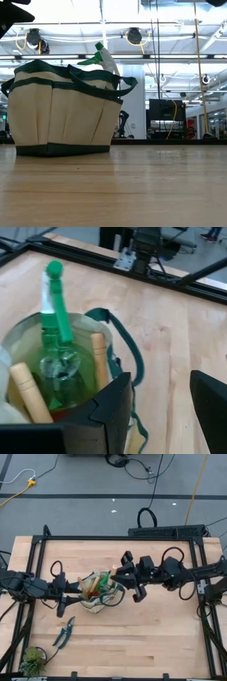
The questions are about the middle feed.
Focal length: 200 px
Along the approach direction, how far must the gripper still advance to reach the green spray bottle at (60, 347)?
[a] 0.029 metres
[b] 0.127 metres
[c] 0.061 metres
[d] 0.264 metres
b
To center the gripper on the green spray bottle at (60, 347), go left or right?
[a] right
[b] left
b
